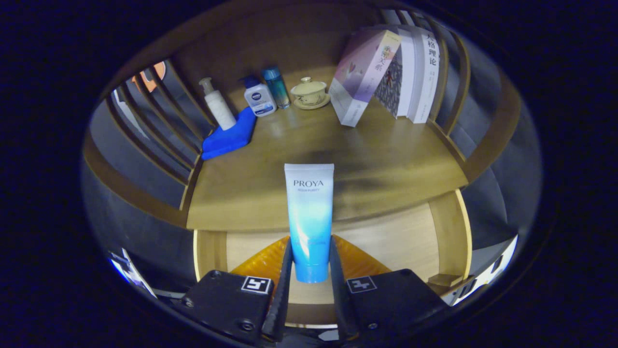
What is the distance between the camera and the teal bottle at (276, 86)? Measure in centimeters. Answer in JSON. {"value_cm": 31.1}
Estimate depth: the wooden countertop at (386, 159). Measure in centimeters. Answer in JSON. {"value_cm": 22.3}
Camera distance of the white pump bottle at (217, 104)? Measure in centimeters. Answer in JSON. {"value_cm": 29.1}
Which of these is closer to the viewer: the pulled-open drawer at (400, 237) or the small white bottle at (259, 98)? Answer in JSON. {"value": "pulled-open drawer"}
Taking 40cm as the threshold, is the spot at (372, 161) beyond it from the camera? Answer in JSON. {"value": false}
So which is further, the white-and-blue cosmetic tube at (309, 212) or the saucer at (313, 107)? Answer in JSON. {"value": "saucer"}
